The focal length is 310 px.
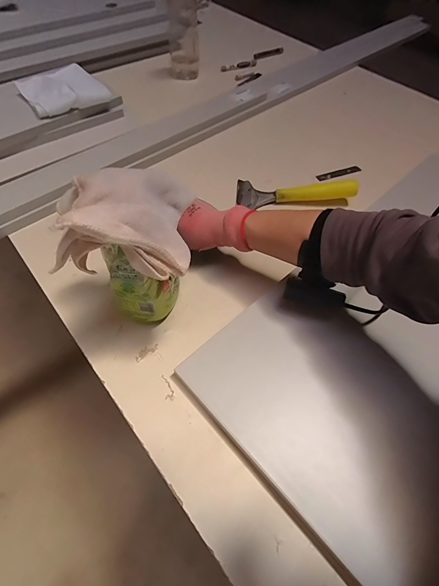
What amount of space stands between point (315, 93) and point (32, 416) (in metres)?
1.426

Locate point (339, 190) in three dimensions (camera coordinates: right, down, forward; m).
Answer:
(0.212, -0.180, 0.541)

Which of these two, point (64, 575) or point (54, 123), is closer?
point (54, 123)

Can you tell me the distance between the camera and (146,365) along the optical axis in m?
0.379

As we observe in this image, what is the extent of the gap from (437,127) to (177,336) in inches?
39.23

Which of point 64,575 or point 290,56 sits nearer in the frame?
point 64,575

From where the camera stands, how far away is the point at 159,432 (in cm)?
33.9

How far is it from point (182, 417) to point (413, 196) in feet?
1.888

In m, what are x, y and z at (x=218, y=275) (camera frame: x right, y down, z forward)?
(-0.002, -0.026, 0.461)

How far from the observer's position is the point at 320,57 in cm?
110.9

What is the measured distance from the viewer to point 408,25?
3.838 ft

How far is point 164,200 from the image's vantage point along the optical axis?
308 millimetres

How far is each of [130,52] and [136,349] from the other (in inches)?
33.93

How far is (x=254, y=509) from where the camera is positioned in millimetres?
302

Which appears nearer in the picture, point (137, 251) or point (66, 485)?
point (137, 251)

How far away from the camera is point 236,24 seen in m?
1.138

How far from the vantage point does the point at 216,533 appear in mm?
288

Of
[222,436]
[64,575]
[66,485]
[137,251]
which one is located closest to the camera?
[137,251]

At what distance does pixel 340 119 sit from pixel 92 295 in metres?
1.013

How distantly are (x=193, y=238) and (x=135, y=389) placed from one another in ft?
0.690

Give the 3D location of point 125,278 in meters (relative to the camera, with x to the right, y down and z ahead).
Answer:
(-0.096, -0.015, 0.314)

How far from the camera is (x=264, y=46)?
1137mm

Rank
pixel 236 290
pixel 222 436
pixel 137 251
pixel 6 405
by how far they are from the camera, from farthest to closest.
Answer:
pixel 6 405
pixel 236 290
pixel 222 436
pixel 137 251
